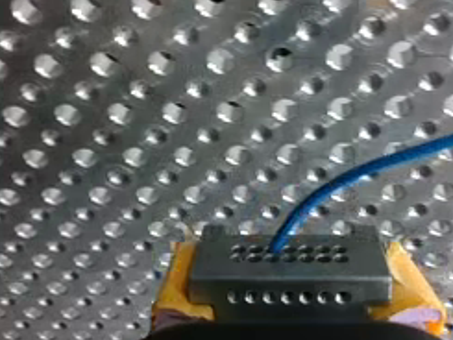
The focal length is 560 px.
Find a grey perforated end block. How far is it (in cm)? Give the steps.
Pixel: (324, 278)
Edge pixels: (191, 272), (389, 272)
Size in pixels = 389 − 191 = 198 px
True size ≈ 4.0 cm
Distance from the camera = focal length × true size ÷ size in pixels = 560 × 4.0 ÷ 198 = 11.3 cm
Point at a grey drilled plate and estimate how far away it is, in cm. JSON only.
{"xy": [122, 104], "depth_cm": 20.0}
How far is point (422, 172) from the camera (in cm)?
21.3
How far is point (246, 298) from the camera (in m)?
0.111
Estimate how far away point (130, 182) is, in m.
0.224
